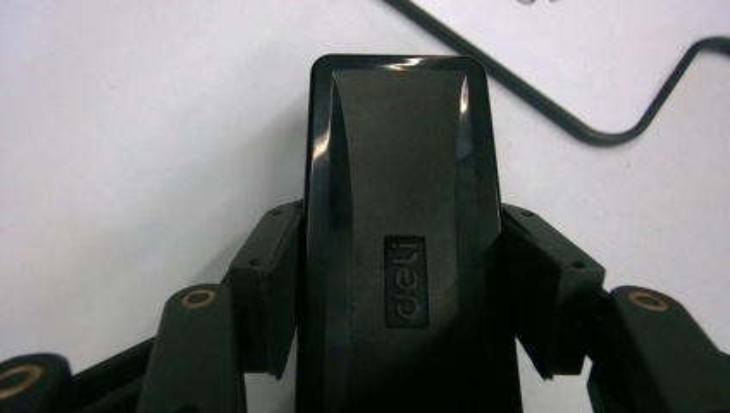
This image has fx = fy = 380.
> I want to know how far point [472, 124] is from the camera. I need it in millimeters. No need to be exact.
87 millimeters
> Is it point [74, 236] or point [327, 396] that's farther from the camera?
Point [74, 236]
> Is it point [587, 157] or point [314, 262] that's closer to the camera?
Point [314, 262]
